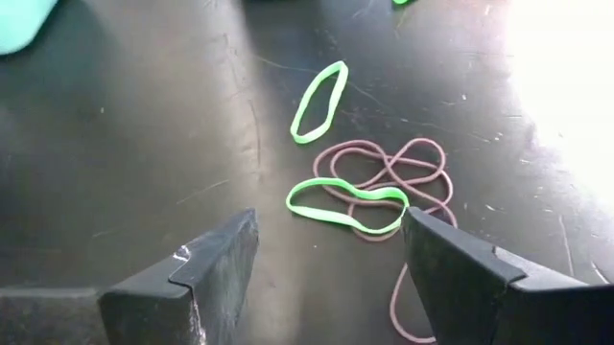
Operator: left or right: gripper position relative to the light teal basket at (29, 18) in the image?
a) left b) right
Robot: b
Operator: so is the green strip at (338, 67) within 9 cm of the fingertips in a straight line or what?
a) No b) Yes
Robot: a
